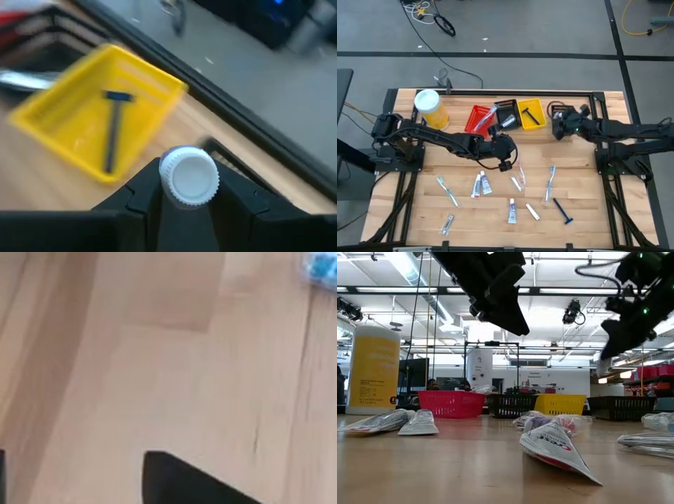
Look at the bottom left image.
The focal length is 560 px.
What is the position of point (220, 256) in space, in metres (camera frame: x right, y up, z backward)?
(0.027, 0.069, -0.334)

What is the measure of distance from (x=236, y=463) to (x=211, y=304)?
0.300 feet

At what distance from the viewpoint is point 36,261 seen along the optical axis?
34.0 centimetres

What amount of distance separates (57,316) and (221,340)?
0.091 m

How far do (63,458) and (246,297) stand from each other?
13.1 cm

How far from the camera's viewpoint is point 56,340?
31.0cm

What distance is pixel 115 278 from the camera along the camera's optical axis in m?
0.330

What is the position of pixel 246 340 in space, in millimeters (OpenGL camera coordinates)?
(37, 19, -306)

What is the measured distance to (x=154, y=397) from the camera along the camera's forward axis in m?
0.291

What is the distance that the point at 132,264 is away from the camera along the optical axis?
335mm

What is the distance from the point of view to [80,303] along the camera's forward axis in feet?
1.059

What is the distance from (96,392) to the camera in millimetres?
293

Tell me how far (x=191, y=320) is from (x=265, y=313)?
0.038 metres

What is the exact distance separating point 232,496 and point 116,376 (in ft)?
0.703

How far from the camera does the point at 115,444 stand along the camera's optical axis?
0.913ft

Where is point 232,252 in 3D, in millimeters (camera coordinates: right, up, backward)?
(34, 71, -335)

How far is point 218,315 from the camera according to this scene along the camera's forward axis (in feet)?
1.032
